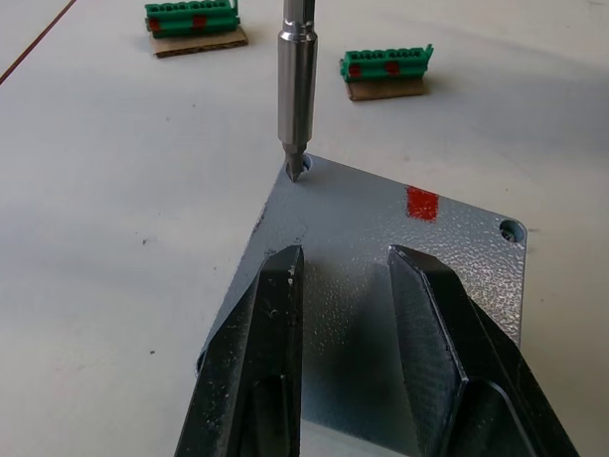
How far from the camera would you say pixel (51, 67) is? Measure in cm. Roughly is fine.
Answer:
About 20cm.
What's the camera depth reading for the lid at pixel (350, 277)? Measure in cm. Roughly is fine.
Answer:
About 10cm.
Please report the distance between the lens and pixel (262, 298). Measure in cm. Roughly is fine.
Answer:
About 7cm.
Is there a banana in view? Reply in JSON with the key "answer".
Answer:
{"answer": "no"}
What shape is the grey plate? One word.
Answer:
Square
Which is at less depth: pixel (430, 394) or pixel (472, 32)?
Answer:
Pixel (430, 394).
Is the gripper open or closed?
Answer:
It is open
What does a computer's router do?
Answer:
A router passes data between networks, such as a home network and the internet.
